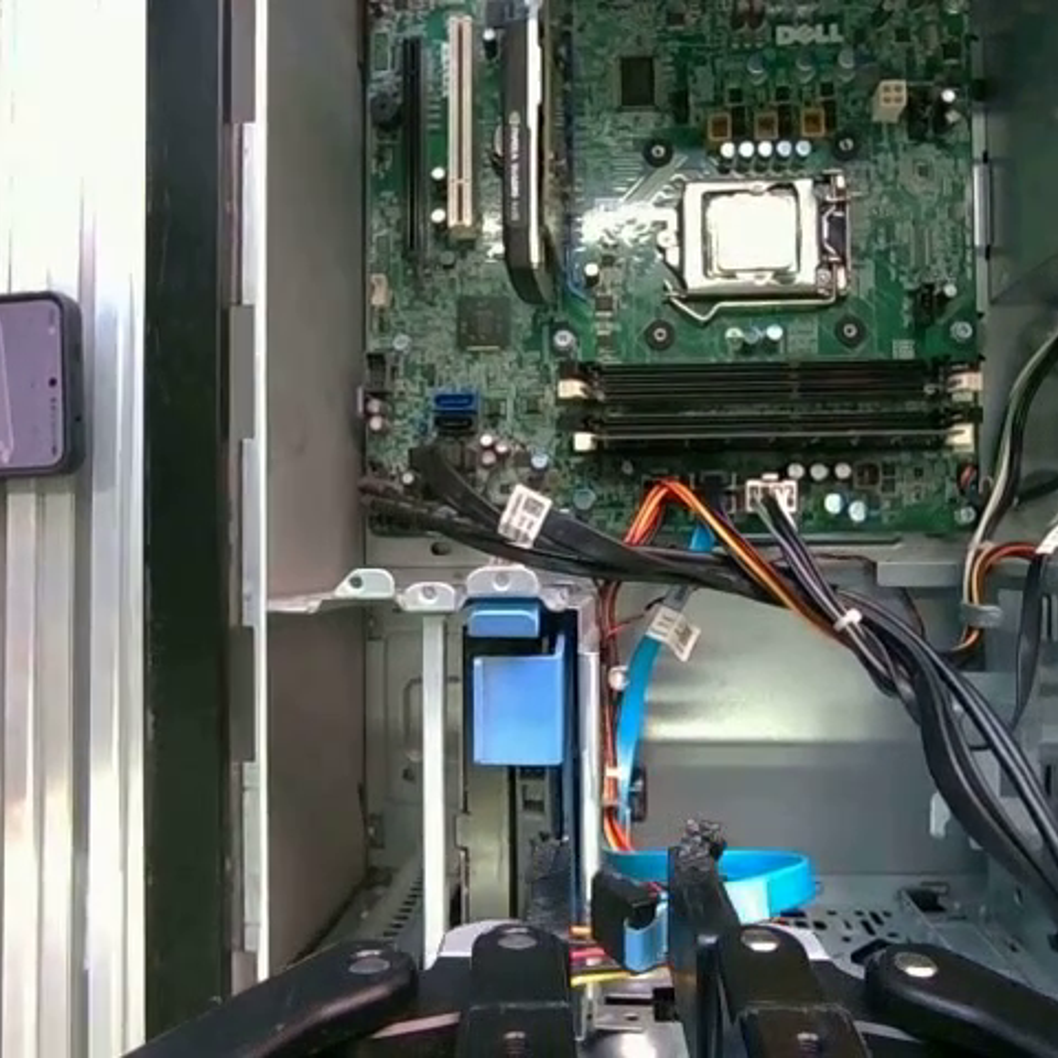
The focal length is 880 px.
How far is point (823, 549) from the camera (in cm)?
35.3
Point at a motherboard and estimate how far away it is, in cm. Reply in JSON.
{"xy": [673, 225], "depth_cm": 35.0}
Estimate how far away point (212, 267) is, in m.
0.20
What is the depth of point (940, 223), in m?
0.34
